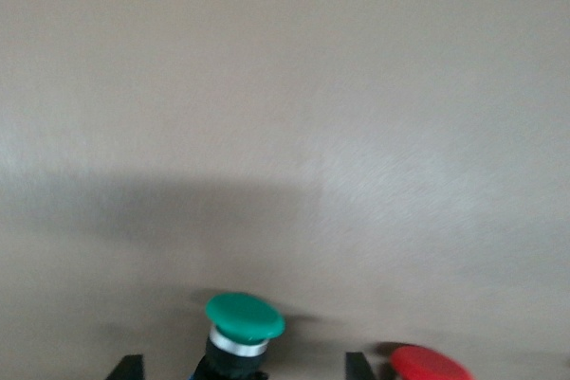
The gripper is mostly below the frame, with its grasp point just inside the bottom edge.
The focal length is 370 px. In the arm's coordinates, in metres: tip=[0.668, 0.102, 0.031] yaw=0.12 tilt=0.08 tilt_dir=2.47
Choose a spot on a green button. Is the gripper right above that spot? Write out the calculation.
Green button: pixel (239, 352)
Spot straight below the gripper: (246, 355)
Offset right in the picture ≈ -0.003 m
Offset up in the picture ≈ 0.001 m
Picture right, in the arm's axes = (cos(yaw), sin(yaw)) = (cos(0.12), sin(0.12)) = (0.993, 0.120)
Picture up, in the arm's axes = (-sin(yaw), cos(yaw)) = (-0.120, 0.993)
Move = offset right × picture right + offset up × picture up = -0.003 × (0.993, 0.120) + 0.001 × (-0.120, 0.993) = (-0.003, 0.001) m
New position = tip + move = (0.668, 0.102) + (-0.003, 0.001) = (0.665, 0.103) m
Length of the move = √((-0.003)² + 0.001²) = 0.003 m
Lined up (within 0.02 m)? 0.003 < 0.02, so yes
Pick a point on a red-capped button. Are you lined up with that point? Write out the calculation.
Red-capped button: pixel (432, 372)
Spot straight below the gripper: (246, 355)
Offset right in the picture ≈ 0.088 m
Offset up in the picture ≈ -0.011 m
Picture right, in the arm's axes = (cos(yaw), sin(yaw)) = (cos(0.12), sin(0.12)) = (0.993, 0.120)
Picture up, in the arm's axes = (-sin(yaw), cos(yaw)) = (-0.120, 0.993)
Move = offset right × picture right + offset up × picture up = 0.088 × (0.993, 0.120) + (-0.011) × (-0.120, 0.993) = (0.089, 0.000) m
New position = tip + move = (0.668, 0.102) + (0.089, 0.000) = (0.757, 0.102) m
Length of the move = √(0.089² + 0.000²) = 0.089 m
Lined up (within 0.02 m)? 0.089 ≥ 0.02, so no
